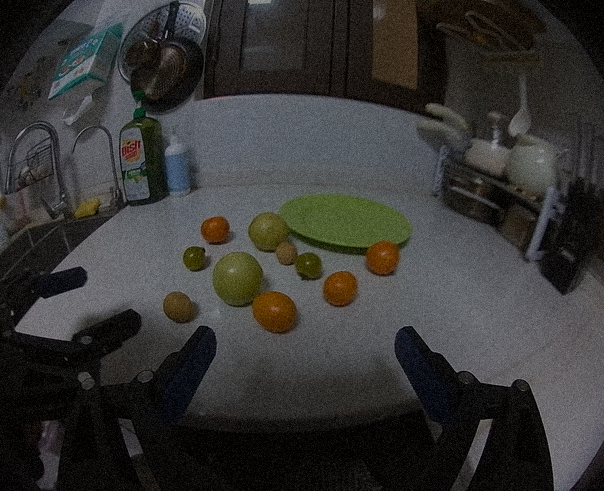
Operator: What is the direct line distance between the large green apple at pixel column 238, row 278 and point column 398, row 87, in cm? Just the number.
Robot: 73.0
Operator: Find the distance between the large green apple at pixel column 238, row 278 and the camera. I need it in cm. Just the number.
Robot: 19.5
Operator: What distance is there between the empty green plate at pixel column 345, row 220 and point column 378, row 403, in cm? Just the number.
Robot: 30.9
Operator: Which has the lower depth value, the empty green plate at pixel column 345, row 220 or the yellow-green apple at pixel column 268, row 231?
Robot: yellow-green apple
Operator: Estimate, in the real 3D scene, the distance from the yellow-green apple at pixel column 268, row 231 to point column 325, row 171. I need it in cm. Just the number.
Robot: 38.7
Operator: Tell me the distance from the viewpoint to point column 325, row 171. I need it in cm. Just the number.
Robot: 59.2
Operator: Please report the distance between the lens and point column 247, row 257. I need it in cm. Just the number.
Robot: 20.8
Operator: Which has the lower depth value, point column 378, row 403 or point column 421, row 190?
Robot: point column 378, row 403
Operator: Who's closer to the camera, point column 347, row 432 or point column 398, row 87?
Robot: point column 347, row 432
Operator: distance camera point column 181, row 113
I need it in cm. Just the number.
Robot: 46.6
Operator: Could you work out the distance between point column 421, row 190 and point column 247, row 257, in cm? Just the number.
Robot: 63.5
